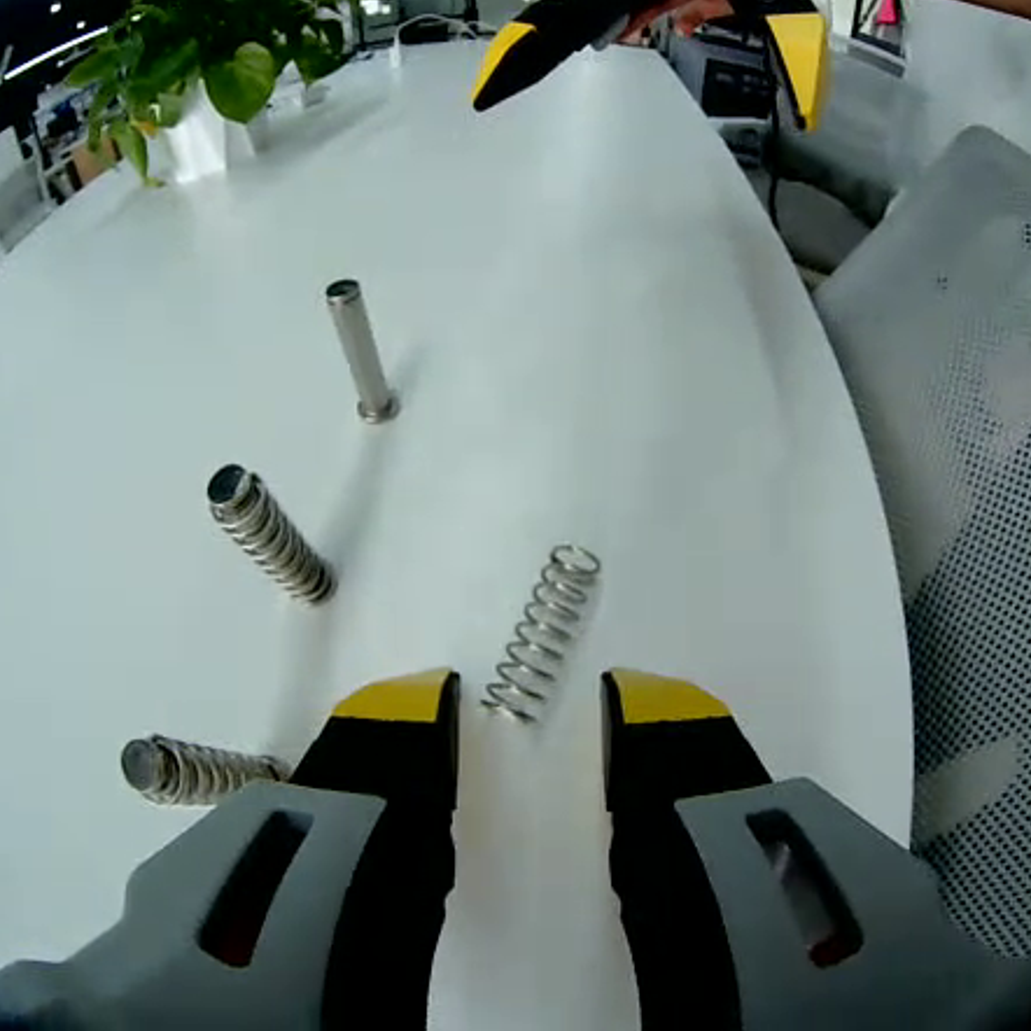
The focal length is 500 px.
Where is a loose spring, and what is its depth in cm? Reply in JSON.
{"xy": [544, 633], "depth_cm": 13.5}
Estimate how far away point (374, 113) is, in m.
0.502
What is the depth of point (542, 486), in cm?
16.6
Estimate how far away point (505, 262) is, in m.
0.249
